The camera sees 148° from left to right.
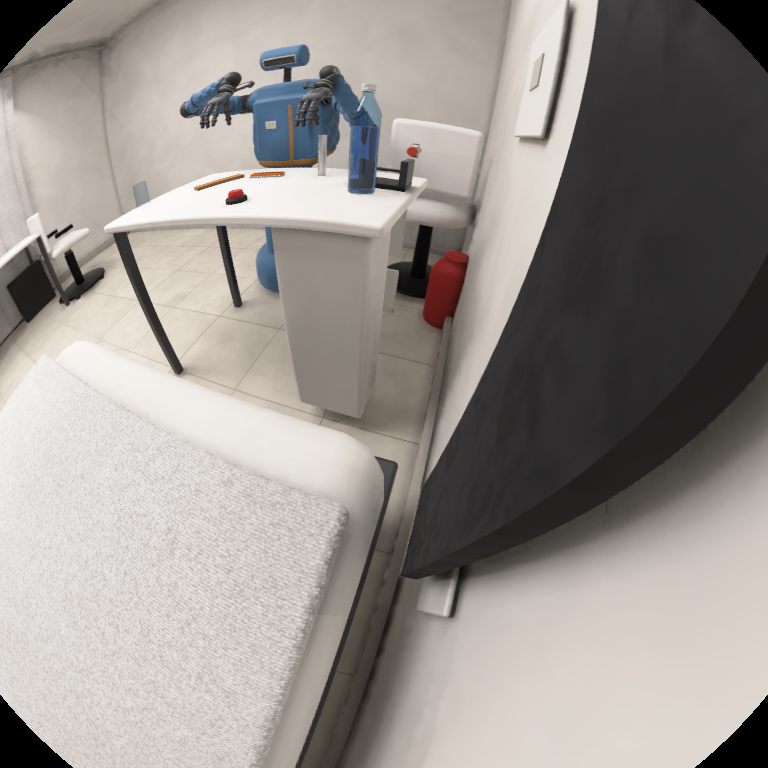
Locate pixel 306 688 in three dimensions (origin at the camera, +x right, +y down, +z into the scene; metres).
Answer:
(-0.085, 0.334, 0.195)

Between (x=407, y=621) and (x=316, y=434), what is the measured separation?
0.383 meters

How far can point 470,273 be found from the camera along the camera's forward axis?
3.456ft

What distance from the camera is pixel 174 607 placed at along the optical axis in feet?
0.616

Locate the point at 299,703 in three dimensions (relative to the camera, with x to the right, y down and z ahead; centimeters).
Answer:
(-9.2, 34.9, 17.9)

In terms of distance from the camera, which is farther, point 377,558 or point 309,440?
point 377,558

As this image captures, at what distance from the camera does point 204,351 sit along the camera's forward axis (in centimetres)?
124.0

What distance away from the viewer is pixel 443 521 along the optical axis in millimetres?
192

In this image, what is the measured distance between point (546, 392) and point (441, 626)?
1.034 ft

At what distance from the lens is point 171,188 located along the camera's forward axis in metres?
1.985

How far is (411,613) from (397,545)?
0.313 meters

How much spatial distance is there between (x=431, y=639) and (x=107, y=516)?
16.72 inches

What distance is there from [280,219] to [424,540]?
57.4 centimetres

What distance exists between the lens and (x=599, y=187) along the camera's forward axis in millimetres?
64

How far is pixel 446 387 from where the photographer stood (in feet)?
3.249

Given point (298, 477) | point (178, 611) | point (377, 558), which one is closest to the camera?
point (178, 611)

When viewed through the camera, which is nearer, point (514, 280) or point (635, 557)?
point (635, 557)

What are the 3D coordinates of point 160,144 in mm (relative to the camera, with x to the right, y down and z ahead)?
(-2151, -2305, 1604)

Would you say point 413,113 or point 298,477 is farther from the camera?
point 413,113

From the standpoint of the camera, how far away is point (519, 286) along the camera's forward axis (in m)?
0.355

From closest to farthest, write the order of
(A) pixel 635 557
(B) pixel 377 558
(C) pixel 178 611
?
(A) pixel 635 557
(C) pixel 178 611
(B) pixel 377 558

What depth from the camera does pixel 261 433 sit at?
37.3 centimetres

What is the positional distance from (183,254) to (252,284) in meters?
1.036
